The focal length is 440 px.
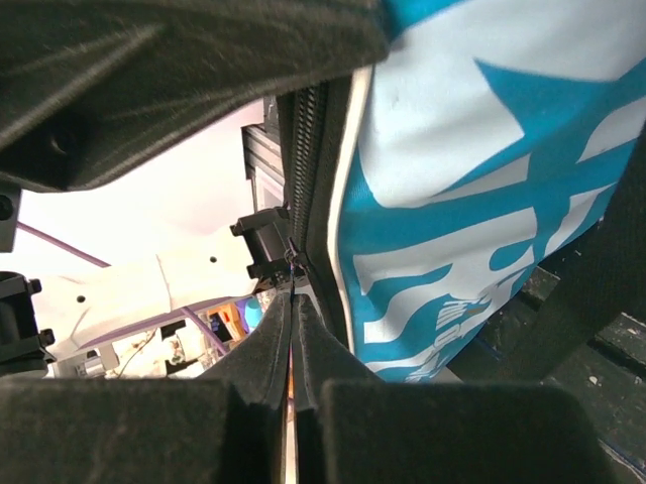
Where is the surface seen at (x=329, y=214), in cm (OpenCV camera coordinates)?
(0.2, -0.8, 12.1)

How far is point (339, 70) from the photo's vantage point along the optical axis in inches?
3.04

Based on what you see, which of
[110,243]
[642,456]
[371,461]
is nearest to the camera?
[371,461]

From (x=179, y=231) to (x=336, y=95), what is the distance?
0.704 metres

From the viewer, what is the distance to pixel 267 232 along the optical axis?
1.481ft

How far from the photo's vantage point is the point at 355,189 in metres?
0.113

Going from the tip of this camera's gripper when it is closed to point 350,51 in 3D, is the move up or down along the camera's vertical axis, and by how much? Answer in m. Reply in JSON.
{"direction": "up", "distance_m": 0.053}

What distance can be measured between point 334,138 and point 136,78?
0.043 m

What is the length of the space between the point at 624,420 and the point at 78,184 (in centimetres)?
35.5

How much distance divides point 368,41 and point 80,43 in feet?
0.156

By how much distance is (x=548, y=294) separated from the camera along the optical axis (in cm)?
32.1

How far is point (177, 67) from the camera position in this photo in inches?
3.01

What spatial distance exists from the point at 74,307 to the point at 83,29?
0.361 m

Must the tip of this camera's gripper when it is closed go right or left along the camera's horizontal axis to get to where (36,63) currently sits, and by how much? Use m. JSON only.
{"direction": "left", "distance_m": 0.040}

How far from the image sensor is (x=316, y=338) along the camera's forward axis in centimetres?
10.0

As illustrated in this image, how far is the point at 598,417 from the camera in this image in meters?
0.316

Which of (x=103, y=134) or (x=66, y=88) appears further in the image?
(x=103, y=134)

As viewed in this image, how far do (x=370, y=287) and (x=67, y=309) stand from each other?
31.4 centimetres

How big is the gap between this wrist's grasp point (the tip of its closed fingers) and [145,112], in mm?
81

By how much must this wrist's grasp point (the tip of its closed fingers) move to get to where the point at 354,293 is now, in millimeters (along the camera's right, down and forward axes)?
(22, -2, 14)

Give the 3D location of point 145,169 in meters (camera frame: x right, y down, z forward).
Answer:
(-0.281, -0.114, 0.675)

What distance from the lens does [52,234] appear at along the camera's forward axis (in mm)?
638

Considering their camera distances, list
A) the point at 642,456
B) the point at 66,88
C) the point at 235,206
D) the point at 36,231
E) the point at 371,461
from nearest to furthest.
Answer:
the point at 371,461, the point at 66,88, the point at 642,456, the point at 36,231, the point at 235,206

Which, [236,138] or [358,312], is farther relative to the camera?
[236,138]

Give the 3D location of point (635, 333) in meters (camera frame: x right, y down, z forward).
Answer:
(0.193, 0.057, 0.279)

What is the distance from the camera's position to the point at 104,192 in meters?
0.653
